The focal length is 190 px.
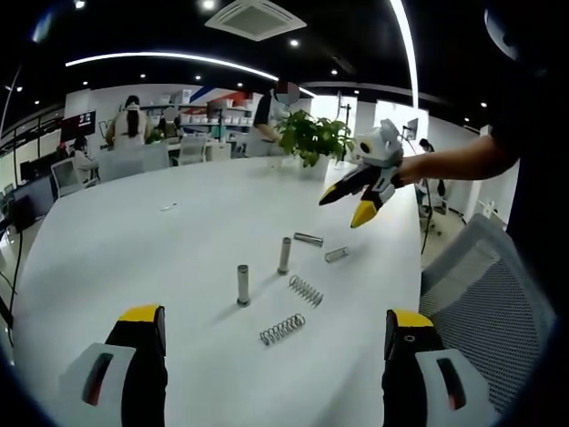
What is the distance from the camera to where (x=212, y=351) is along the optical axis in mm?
145

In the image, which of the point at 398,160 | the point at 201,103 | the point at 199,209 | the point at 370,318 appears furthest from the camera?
the point at 201,103

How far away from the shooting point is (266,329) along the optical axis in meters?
0.18

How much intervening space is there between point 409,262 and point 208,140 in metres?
3.41

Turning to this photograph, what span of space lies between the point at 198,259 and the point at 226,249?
0.05 m

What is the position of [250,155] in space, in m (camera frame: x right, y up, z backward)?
(-0.302, 0.528, -1.666)

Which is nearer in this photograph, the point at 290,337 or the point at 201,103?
the point at 290,337

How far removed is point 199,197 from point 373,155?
1.579 ft

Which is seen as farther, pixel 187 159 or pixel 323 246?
pixel 187 159

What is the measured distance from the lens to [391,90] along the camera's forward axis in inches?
142.17

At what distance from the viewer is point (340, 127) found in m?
0.82

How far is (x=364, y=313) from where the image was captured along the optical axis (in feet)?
0.69

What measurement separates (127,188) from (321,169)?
34.57 inches

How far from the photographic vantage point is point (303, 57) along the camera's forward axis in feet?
11.02

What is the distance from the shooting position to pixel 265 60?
11.830ft

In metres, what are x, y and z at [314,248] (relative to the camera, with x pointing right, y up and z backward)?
(0.056, -0.064, -0.351)

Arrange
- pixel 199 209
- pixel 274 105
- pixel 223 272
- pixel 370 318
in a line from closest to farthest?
pixel 370 318
pixel 223 272
pixel 199 209
pixel 274 105

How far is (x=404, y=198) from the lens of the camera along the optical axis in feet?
2.73

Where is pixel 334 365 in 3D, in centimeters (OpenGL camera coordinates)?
(5.1, -15.1, -14.3)

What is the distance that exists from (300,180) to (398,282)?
2.147 ft

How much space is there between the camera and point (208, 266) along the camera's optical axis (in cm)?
26.8

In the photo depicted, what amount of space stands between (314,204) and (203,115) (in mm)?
5383

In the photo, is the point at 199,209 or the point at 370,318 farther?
the point at 199,209
